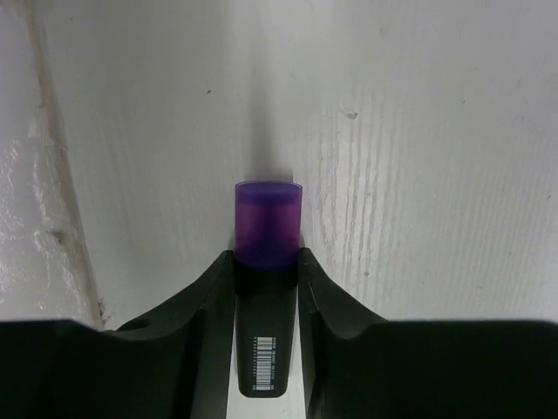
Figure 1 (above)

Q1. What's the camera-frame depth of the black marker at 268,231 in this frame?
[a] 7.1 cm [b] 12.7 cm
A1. b

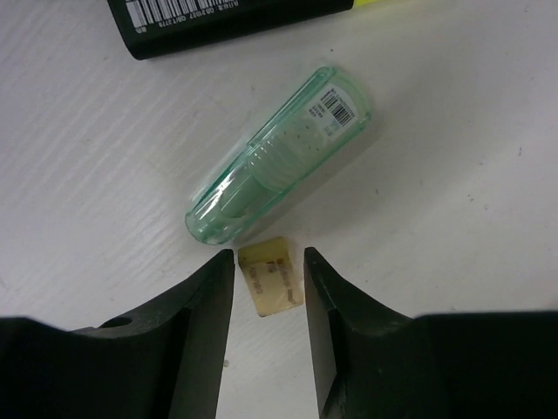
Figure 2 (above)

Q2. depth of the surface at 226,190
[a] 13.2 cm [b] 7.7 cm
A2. a

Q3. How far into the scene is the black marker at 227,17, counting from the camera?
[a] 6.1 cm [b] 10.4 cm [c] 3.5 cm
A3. b

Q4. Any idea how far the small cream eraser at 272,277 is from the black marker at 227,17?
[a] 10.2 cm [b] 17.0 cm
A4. a

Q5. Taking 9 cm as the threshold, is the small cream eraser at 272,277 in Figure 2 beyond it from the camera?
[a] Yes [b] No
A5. a

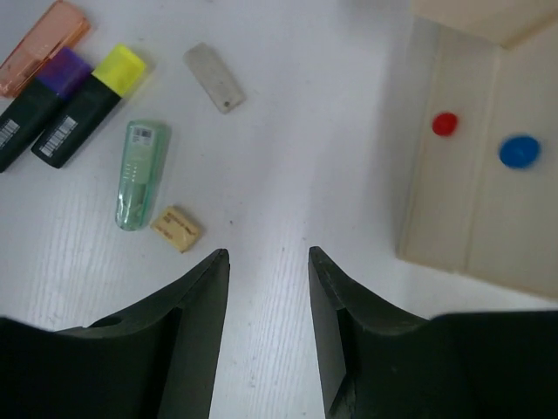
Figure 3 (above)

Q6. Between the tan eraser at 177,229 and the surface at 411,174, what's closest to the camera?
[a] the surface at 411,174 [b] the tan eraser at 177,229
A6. b

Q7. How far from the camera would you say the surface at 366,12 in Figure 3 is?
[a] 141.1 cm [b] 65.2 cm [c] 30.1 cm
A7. c

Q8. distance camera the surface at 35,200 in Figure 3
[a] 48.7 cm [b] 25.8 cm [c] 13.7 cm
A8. b

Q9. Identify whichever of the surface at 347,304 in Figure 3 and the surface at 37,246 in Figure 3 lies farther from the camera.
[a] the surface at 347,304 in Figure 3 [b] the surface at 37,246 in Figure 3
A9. b

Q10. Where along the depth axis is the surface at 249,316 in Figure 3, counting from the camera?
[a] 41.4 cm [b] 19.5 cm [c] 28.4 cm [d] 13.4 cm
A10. c

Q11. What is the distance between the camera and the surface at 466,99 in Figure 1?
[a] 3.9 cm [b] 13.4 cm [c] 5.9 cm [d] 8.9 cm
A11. b

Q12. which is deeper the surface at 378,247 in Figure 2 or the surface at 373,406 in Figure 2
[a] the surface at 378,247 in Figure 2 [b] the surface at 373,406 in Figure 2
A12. a

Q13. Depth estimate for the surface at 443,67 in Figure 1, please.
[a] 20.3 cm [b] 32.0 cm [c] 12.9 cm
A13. c

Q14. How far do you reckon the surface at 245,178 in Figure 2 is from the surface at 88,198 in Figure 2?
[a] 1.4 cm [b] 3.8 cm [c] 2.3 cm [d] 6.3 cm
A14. d

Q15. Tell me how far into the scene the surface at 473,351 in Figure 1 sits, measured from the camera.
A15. 3.2 cm

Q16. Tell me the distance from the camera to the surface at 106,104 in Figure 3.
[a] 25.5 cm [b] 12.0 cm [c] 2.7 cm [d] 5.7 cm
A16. a

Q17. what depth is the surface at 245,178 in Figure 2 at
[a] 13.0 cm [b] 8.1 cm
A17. a

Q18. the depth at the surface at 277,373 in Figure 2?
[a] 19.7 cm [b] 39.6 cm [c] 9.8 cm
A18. a

